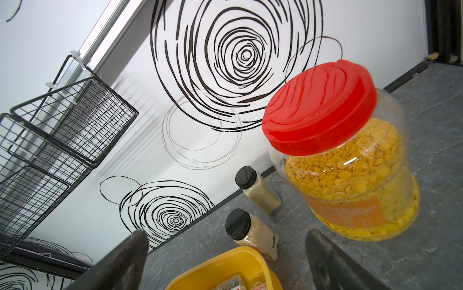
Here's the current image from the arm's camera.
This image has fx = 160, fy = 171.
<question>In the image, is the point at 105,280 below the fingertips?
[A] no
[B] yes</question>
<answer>[B] yes</answer>
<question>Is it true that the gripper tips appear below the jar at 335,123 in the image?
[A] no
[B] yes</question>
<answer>[B] yes</answer>
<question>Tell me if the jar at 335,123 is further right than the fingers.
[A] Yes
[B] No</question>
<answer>[A] Yes</answer>
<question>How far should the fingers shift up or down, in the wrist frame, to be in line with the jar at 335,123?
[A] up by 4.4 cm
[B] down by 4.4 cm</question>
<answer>[A] up by 4.4 cm</answer>
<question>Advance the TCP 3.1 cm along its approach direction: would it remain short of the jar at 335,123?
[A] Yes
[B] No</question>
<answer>[A] Yes</answer>
